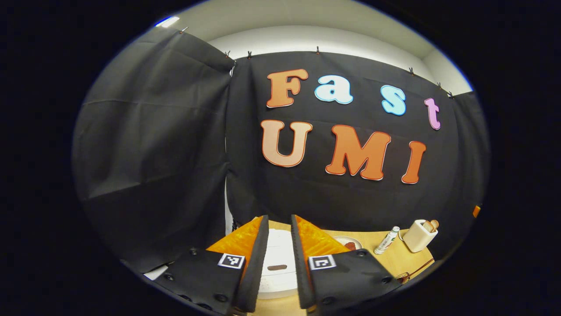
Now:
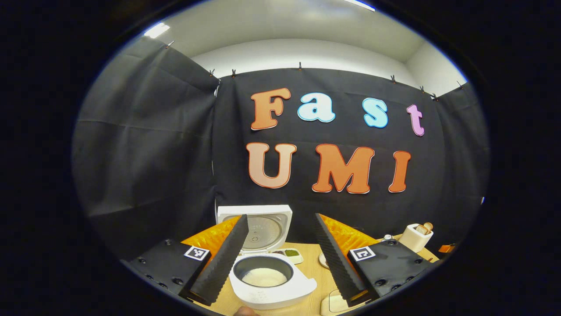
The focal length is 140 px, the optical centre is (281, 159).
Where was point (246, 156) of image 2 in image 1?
[261, 133]
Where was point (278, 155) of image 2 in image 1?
[292, 133]
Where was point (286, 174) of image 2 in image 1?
[300, 153]
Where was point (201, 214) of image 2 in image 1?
[211, 191]
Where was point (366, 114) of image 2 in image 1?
[384, 100]
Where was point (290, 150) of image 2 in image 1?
[306, 128]
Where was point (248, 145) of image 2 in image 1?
[262, 122]
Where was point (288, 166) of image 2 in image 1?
[303, 144]
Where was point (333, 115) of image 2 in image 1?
[351, 97]
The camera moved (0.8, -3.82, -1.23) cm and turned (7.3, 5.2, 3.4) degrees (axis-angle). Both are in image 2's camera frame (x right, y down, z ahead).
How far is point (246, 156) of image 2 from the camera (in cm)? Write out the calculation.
In image 1: (261, 133)
Lens distortion: small
With the camera's turn undone = (261, 133) rotated by (-7.3, -5.2, -3.4) degrees = (247, 152)
Parallax in y = 152 - 156 = -4 px, too small to triangulate
Depth ≈ 88.8 cm
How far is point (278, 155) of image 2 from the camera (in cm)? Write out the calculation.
In image 1: (292, 133)
Lens distortion: small
With the camera's turn undone = (292, 133) rotated by (-7.3, -5.2, -3.4) degrees = (278, 151)
Parallax in y = 151 - 155 = -4 px, too small to triangulate
Depth ≈ 82.8 cm
